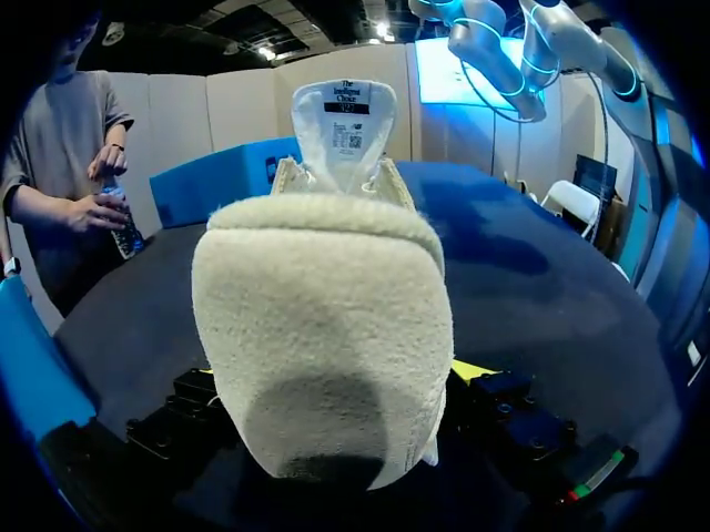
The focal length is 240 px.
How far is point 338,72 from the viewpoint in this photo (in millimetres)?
1741

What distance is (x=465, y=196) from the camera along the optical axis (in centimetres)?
45.2

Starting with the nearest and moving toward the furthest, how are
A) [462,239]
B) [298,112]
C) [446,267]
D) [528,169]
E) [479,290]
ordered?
[298,112] < [479,290] < [446,267] < [462,239] < [528,169]

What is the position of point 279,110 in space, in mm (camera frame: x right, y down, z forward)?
(-850, -1860, 2143)

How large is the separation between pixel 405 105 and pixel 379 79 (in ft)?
1.250

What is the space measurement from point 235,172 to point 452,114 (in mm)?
2040

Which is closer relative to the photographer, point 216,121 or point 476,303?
point 476,303

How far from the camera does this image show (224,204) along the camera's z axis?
40.4cm

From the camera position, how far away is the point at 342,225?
45mm

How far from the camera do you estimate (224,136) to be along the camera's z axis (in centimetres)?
193.3

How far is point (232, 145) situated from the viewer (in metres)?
2.045

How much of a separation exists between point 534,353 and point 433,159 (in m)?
2.226

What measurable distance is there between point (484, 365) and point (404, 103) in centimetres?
238.6

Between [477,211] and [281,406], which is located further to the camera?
[477,211]

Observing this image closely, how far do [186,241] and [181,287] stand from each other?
17.7 centimetres

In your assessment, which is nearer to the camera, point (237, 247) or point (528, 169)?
point (237, 247)

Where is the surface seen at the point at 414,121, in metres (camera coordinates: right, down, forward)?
(0.589, -1.440, 1.862)

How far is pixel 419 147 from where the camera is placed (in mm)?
1996

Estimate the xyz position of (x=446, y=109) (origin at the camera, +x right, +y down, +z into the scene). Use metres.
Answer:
(0.825, -1.431, 1.583)

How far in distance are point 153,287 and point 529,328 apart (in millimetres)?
426

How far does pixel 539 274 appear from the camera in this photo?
8.22 inches

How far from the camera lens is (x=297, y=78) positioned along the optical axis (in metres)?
1.866

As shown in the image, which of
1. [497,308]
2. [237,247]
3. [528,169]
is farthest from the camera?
[528,169]
